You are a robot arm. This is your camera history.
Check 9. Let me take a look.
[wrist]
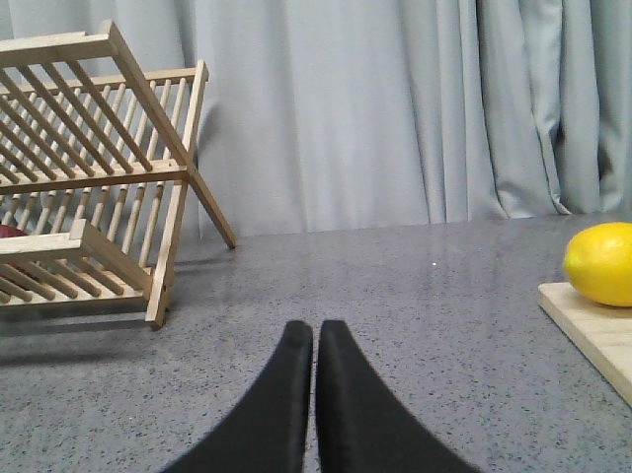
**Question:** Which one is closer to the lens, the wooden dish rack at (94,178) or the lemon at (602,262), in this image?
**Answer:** the lemon

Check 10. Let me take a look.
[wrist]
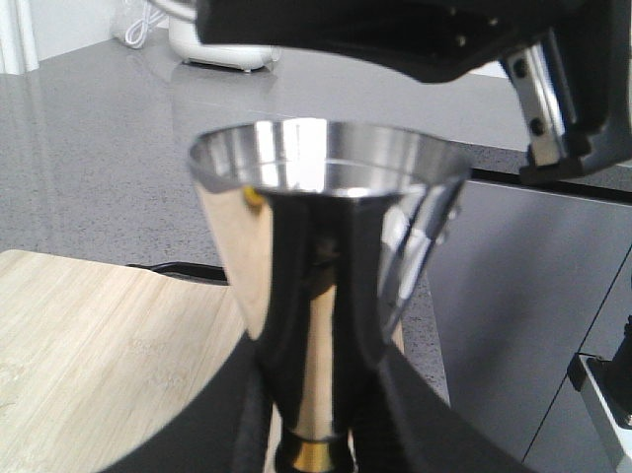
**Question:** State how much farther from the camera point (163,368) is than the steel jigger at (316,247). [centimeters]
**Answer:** 19.9 centimeters

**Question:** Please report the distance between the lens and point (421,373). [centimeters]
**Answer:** 31.3 centimeters

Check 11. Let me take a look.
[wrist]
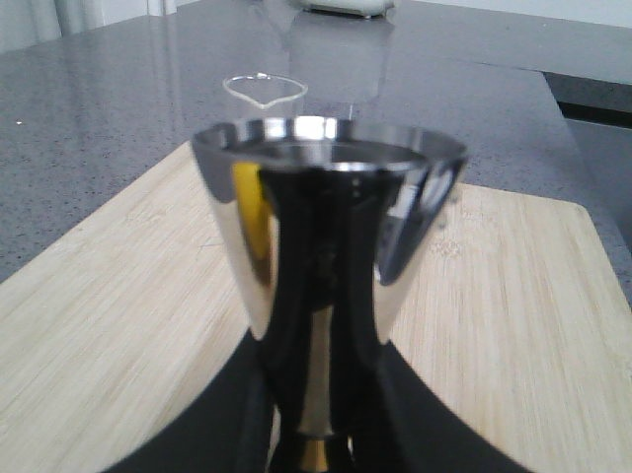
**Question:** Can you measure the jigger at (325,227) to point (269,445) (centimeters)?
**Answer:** 4.7 centimeters

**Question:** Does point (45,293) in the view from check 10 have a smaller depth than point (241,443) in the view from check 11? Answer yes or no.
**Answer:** no

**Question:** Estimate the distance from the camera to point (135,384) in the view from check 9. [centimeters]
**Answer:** 37.0 centimeters

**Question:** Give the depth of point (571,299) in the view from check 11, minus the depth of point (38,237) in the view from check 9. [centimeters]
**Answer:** -13.9 centimeters

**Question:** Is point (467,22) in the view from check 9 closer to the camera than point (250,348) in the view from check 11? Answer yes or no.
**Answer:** no

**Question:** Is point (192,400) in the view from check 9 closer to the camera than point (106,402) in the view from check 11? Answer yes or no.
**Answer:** no

